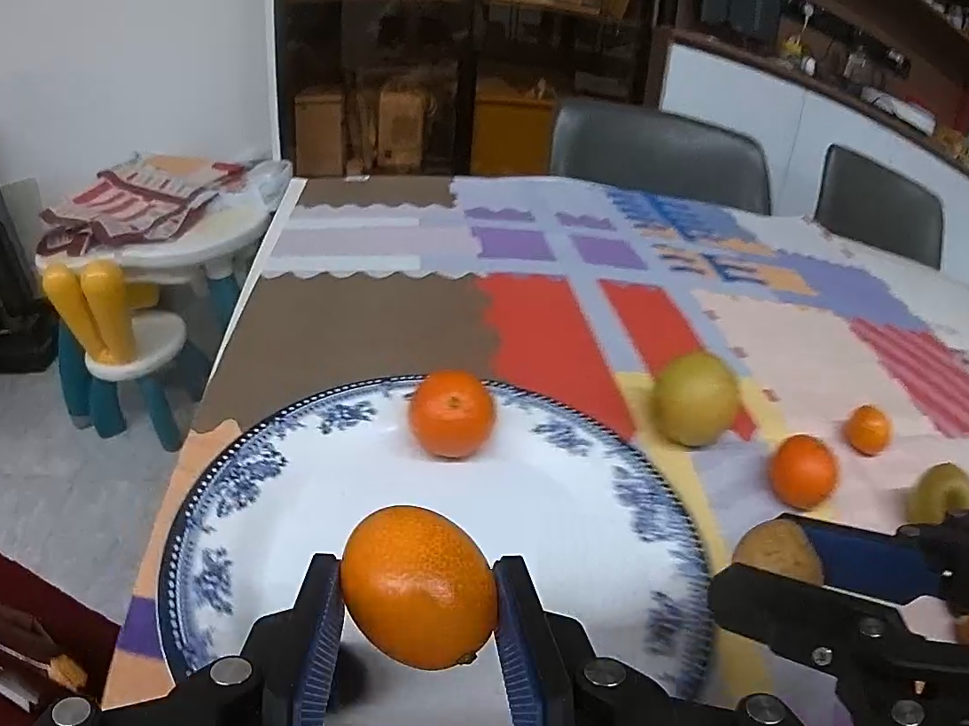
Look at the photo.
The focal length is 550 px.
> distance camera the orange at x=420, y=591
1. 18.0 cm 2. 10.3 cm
2
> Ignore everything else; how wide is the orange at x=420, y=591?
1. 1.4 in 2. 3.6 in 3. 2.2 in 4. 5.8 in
1
